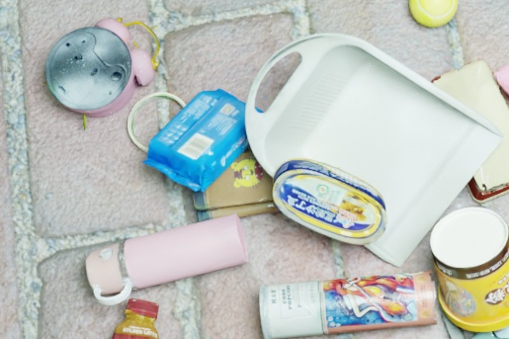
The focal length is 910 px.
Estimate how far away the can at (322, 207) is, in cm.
110.2
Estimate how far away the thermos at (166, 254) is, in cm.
114.5
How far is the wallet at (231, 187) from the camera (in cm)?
118.7
